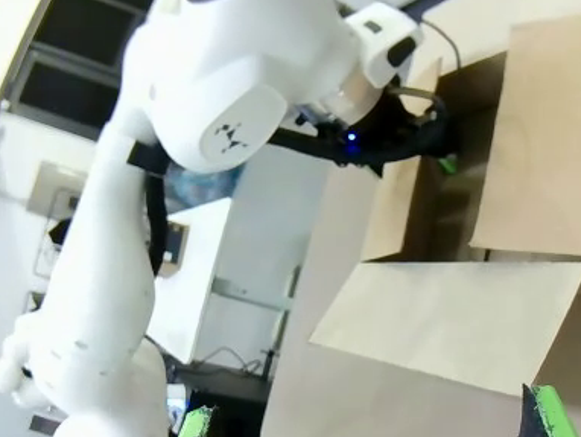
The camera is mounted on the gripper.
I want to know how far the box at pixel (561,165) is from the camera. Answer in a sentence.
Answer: From the lens, the box at pixel (561,165) is about 43.0 centimeters away.
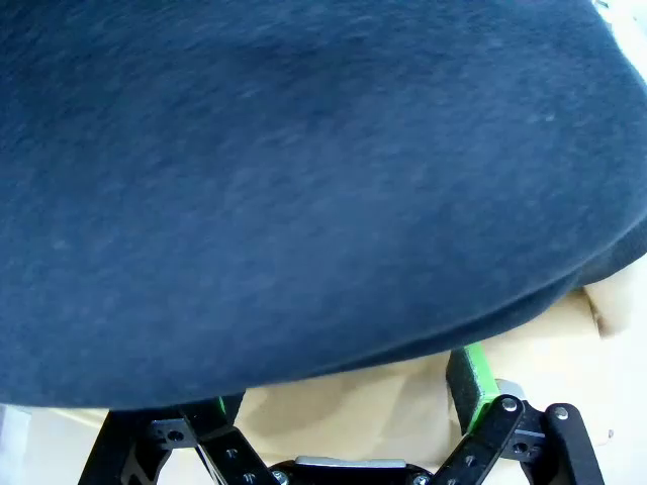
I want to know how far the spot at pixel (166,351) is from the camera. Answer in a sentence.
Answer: From the lens, the spot at pixel (166,351) is about 6.9 centimeters away.
